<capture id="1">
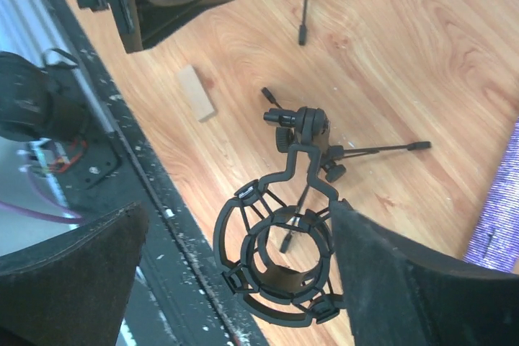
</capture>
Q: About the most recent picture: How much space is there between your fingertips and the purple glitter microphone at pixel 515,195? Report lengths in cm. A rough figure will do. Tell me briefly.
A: Around 29 cm, I'd say.
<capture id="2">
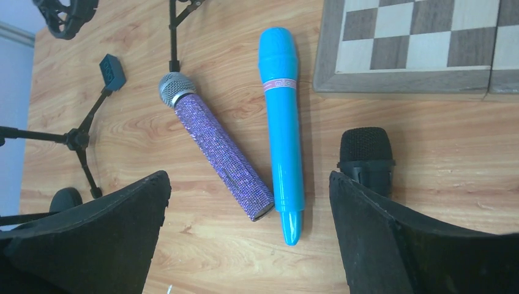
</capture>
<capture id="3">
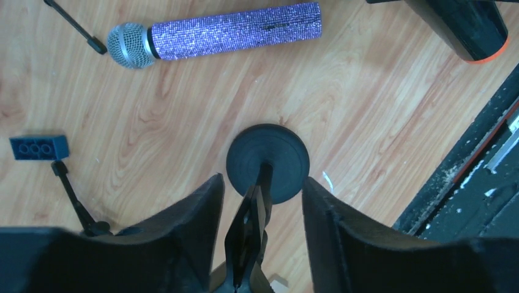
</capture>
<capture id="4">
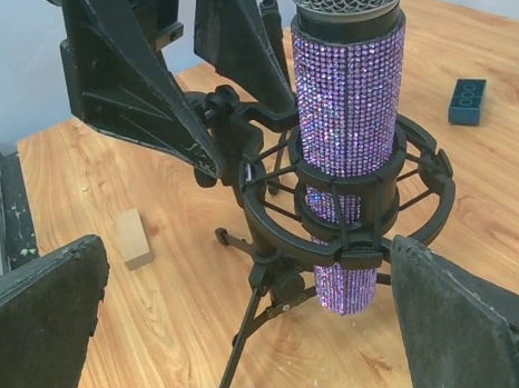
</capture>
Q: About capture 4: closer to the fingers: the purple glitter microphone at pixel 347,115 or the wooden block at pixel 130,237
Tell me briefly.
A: Looks like the purple glitter microphone.
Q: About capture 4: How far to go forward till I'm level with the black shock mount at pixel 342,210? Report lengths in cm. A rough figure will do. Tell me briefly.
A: Around 5 cm forward.
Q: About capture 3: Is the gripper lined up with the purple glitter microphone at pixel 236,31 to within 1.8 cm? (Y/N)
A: N
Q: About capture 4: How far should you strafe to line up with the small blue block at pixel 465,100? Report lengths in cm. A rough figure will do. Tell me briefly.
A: Something like 22 cm to the right.
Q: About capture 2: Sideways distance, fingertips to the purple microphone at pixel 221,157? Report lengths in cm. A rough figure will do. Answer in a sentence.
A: It comes to 4 cm to the left.
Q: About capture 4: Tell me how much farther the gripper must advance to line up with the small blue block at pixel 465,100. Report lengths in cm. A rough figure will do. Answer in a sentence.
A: I'd say 32 cm.
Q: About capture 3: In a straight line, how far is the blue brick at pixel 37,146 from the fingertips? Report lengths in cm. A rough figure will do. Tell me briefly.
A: Estimated at 37 cm.
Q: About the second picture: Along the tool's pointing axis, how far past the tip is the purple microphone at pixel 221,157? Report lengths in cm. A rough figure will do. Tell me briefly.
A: Roughly 11 cm ahead of the tips.
